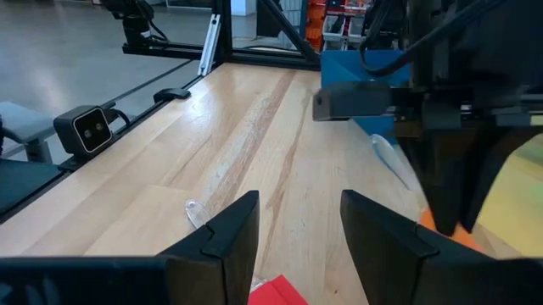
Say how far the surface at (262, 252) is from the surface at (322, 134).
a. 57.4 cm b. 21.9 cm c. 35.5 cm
b.
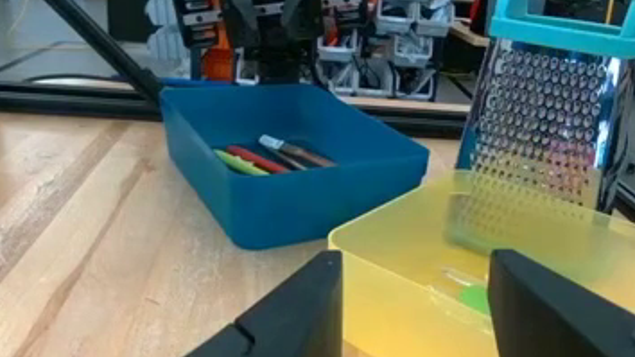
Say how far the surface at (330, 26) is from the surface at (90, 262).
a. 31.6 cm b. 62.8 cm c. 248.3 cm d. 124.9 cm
a.
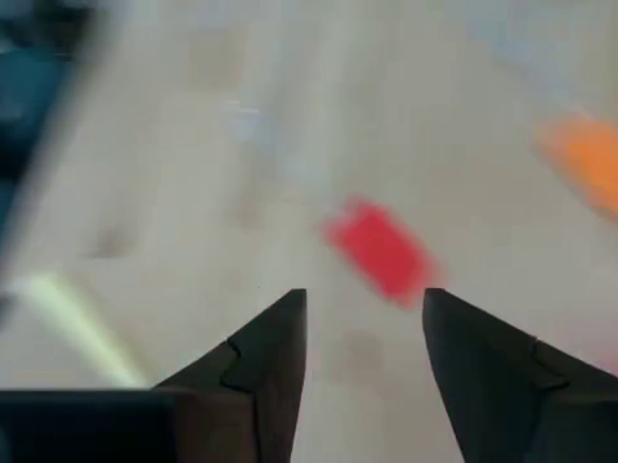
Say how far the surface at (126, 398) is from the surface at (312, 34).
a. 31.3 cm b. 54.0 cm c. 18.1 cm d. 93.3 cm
a.
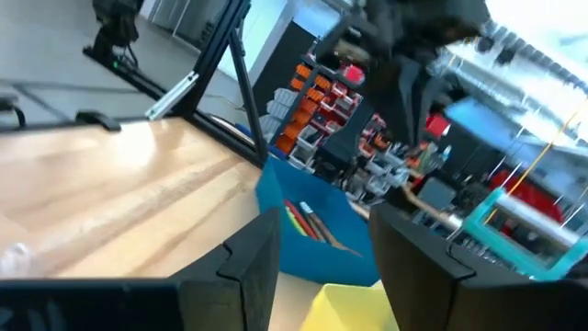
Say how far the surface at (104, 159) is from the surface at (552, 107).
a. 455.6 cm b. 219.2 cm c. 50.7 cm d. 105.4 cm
a.
